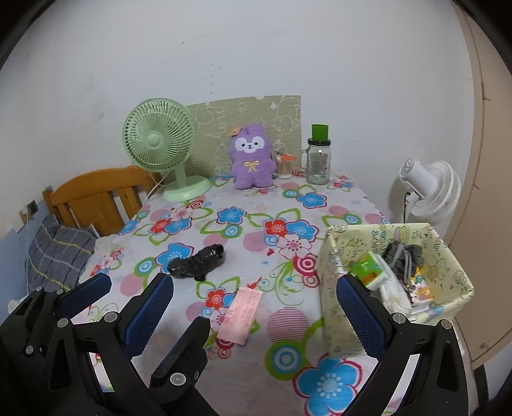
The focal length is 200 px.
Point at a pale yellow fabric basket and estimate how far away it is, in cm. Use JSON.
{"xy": [345, 243], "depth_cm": 25.4}
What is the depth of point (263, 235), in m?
0.411
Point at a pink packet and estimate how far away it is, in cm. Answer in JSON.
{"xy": [235, 327], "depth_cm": 23.5}
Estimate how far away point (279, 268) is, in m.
0.331
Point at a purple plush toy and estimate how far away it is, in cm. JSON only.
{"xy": [253, 168], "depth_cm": 57.6}
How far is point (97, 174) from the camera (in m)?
0.669
